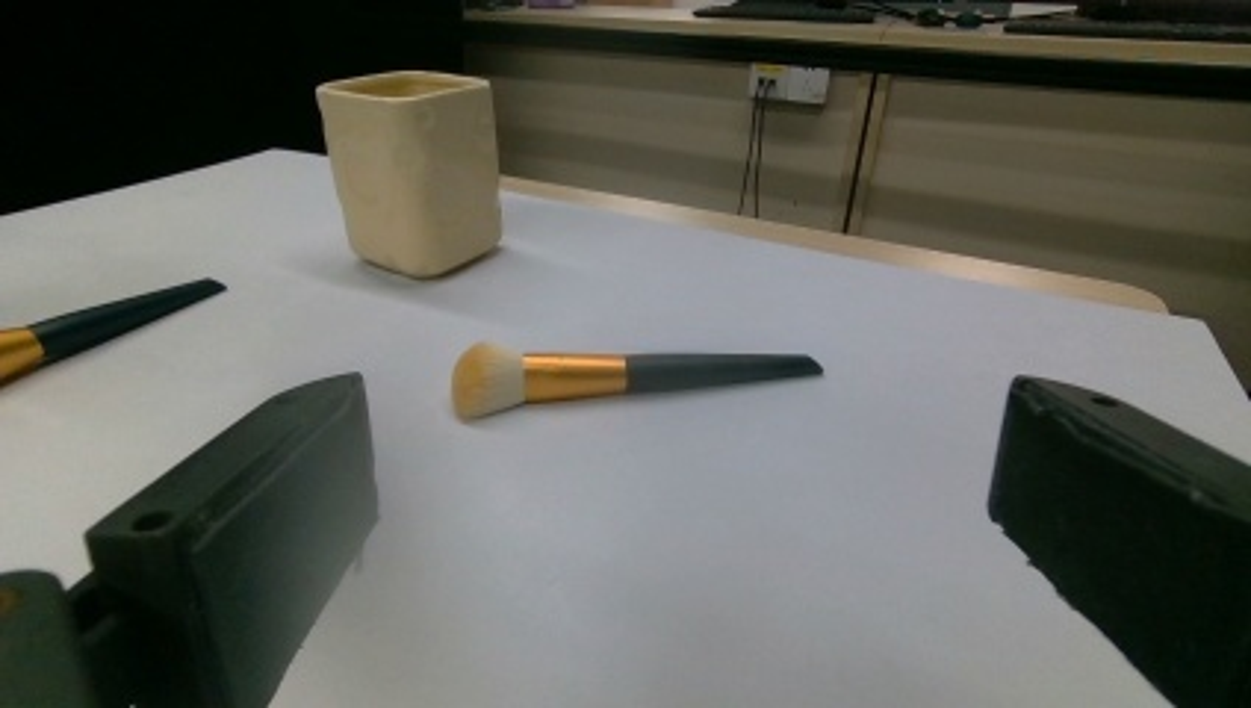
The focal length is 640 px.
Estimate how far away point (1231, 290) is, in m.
1.26
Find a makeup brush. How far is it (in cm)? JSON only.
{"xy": [503, 379], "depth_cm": 27.6}
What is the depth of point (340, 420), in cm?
7.6
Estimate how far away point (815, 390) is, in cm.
30.2
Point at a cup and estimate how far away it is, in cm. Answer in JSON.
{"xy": [405, 119], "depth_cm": 34.5}
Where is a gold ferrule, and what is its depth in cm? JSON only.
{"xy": [567, 376], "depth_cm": 28.6}
